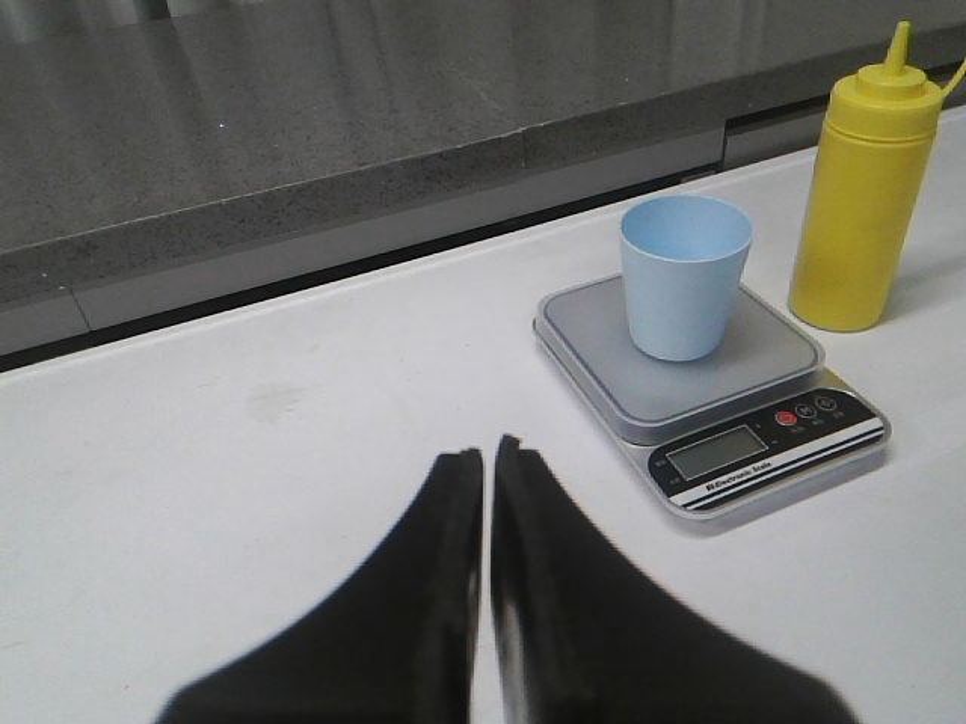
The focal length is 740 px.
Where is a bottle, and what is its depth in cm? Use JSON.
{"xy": [880, 124], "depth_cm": 43.6}
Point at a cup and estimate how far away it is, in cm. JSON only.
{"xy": [686, 245], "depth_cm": 46.2}
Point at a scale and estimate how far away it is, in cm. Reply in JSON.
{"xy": [735, 433], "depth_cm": 43.0}
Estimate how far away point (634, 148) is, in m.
0.676
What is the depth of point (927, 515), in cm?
40.0
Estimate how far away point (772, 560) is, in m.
0.387
